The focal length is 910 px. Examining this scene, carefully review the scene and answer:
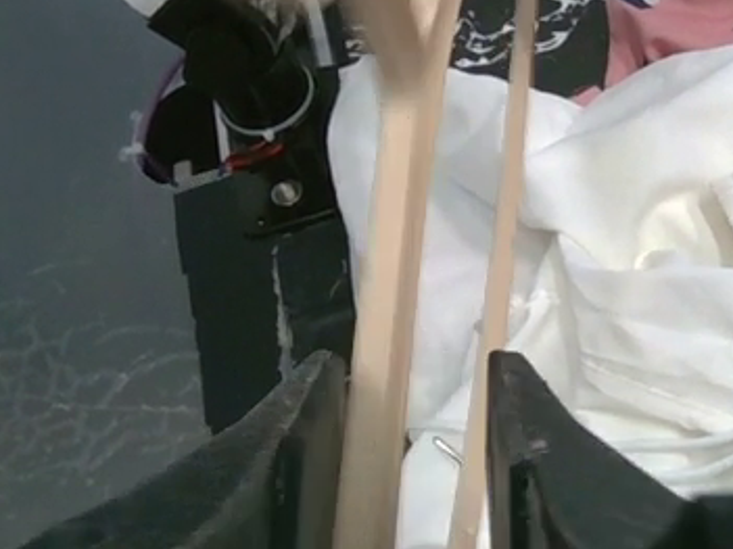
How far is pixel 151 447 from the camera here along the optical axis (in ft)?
1.76

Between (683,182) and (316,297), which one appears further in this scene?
(316,297)

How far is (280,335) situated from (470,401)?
0.14m

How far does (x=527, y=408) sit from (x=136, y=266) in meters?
0.52

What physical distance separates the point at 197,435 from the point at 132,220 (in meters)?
0.17

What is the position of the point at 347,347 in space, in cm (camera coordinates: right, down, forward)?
(-1.0, 4.2, 53.4)

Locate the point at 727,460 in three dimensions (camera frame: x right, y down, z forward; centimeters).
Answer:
(16.0, 8.2, 38.7)

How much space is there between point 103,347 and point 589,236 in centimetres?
30.9

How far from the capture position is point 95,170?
0.65 m

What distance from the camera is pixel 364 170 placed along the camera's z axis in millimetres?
543

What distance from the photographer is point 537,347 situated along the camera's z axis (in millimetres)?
442

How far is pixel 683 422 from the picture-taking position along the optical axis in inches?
15.67

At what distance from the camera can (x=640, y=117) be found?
17.99 inches

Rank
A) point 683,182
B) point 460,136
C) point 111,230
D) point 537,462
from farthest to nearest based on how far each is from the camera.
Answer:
1. point 111,230
2. point 460,136
3. point 683,182
4. point 537,462

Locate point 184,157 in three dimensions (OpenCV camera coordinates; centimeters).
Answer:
(-12.3, -8.0, 63.5)

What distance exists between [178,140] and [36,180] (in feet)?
0.35

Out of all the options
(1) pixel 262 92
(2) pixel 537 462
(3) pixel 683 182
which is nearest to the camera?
(2) pixel 537 462

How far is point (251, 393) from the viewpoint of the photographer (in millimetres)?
533

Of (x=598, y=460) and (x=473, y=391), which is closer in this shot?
(x=598, y=460)

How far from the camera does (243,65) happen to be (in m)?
0.54

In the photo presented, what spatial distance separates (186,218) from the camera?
60.9 centimetres

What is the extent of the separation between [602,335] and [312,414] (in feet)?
1.03

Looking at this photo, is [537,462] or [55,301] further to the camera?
[55,301]
